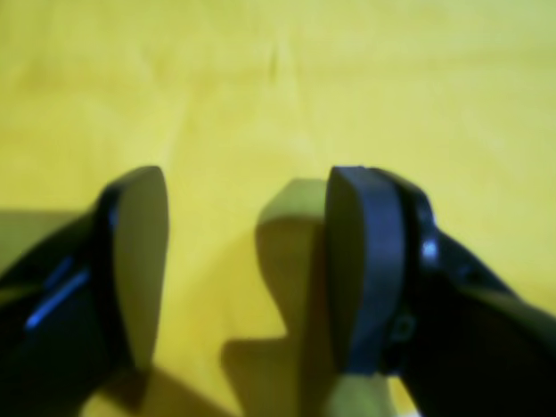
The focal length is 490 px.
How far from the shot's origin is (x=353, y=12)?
166 millimetres

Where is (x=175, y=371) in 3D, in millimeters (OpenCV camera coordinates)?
(-28, 44, 127)

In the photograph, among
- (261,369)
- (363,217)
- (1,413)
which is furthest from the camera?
(261,369)

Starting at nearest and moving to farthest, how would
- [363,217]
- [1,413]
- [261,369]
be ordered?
[1,413] < [363,217] < [261,369]

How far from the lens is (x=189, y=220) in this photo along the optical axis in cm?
14.0

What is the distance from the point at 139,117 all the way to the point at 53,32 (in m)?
0.039

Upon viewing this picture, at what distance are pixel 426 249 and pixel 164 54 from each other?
0.110m

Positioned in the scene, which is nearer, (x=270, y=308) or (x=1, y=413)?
(x=1, y=413)

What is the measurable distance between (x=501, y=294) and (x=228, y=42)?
0.388 ft

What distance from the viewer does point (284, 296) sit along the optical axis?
137 mm

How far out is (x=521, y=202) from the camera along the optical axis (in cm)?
15.1

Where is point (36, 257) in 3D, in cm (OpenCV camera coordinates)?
(-4.2, 0.9, 8.2)

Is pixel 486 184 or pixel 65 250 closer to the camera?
pixel 65 250

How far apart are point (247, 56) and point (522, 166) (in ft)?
0.307

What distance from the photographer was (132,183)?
0.097 m

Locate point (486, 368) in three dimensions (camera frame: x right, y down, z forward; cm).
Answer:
(3.1, 2.4, 7.3)

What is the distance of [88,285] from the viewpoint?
8.4cm

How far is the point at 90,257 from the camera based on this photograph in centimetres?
8.4

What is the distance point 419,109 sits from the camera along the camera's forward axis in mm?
160

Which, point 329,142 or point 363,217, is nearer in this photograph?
point 363,217

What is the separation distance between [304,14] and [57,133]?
3.46 inches

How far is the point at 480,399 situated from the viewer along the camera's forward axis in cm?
7.4

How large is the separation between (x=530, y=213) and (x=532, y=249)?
0.011 meters
